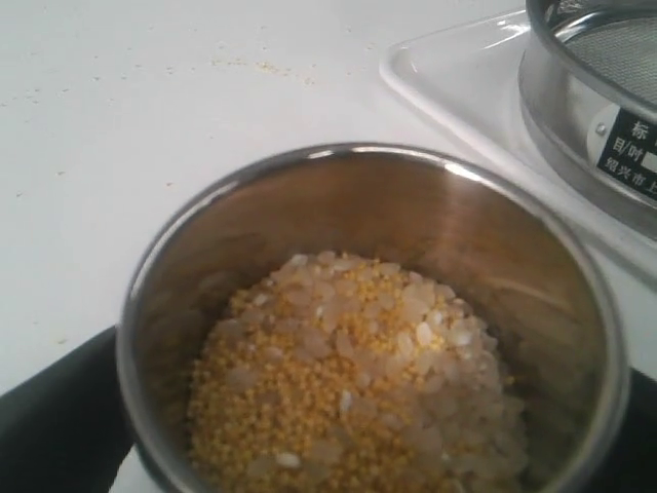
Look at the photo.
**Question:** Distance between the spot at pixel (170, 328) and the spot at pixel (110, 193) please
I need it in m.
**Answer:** Best guess: 0.136 m.

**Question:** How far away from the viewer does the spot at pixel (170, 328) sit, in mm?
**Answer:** The depth is 84 mm.

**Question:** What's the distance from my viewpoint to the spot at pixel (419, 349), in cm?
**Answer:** 9.7 cm, roughly.

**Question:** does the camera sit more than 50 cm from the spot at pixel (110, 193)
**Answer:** no

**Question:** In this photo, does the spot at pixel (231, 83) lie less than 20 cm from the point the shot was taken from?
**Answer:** no

